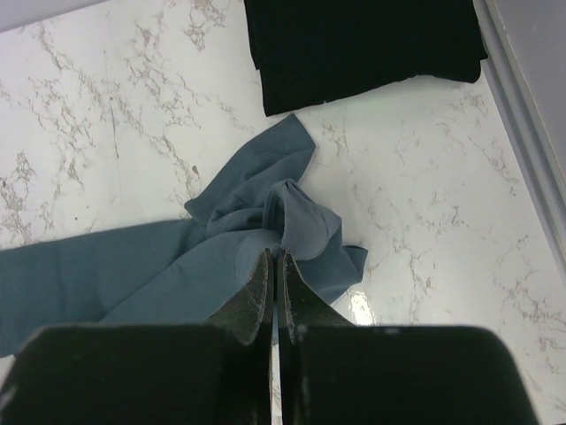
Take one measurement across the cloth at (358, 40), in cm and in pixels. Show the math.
Real span: about 27.9 cm
Edge pixels: (253, 58), (477, 21)
Apparent span = sqrt((477 - 253)^2 + (58 - 21)^2) = 227 px
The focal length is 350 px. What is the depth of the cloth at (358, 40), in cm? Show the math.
Depth = focal length * real span / apparent span = 350 * 27.9 / 227 = 43.0 cm
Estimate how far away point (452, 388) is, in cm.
3.0
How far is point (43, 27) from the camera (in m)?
0.556
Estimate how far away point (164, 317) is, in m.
0.427
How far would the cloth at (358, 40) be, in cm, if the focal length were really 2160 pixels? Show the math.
Depth = focal length * real span / apparent span = 2160 * 27.9 / 227 = 265.5 cm
